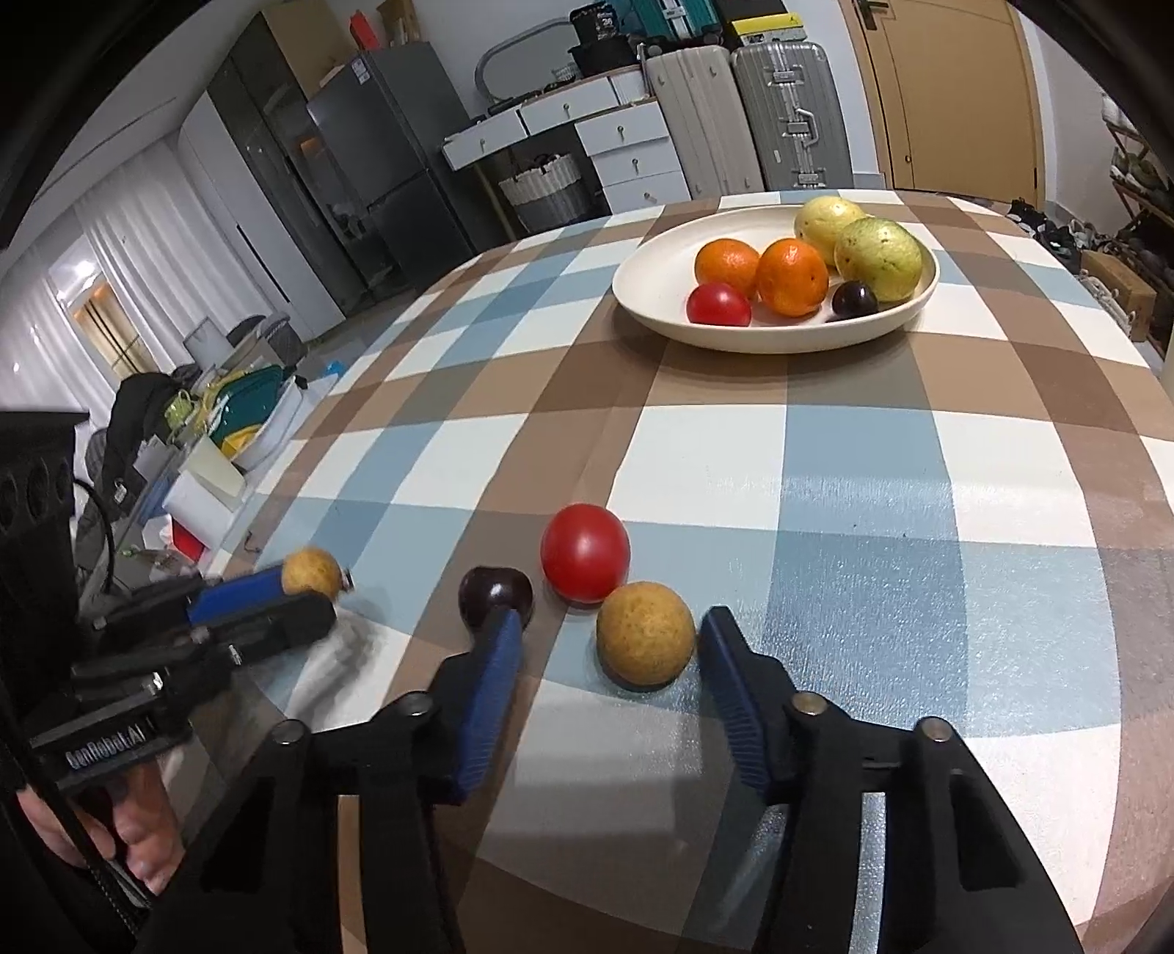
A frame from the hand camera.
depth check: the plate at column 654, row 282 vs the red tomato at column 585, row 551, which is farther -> the plate
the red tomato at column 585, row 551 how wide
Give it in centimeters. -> 2.8 centimetres
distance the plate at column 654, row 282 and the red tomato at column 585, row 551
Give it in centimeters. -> 20.8 centimetres
